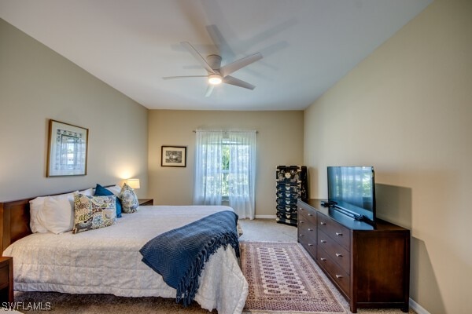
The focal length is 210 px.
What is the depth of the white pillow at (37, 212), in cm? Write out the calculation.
Edge pixels: (37, 197), (38, 233)
True size ≈ 37.4 cm
Apparent size = √((38 - 37)² + (233 - 197)²) = 36 px
Distance from the camera = focal length · true size / apparent size = 210 · 37.4 / 36 = 218.2 cm
